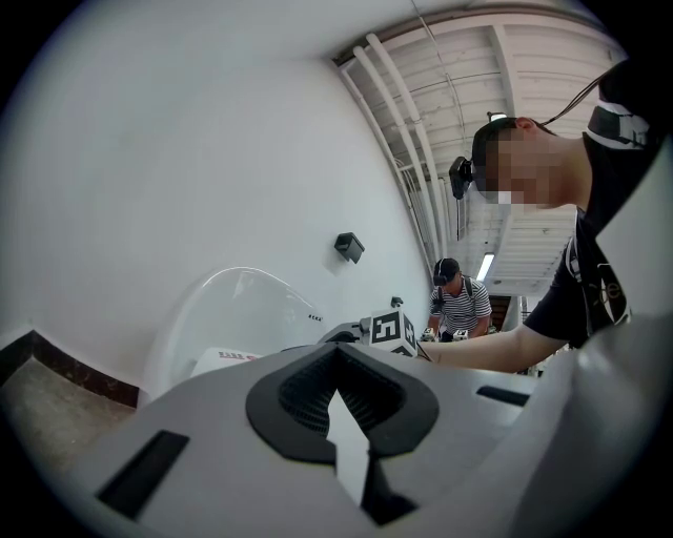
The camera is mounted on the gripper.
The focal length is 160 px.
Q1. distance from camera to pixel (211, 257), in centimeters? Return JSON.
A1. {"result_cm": 44}

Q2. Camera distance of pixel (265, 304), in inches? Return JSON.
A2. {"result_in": 13}

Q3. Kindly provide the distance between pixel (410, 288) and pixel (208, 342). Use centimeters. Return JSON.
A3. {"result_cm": 213}

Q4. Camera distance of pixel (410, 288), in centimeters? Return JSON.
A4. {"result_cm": 196}

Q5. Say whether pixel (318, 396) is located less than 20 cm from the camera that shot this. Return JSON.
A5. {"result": true}

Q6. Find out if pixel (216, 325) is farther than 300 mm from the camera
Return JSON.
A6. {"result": false}

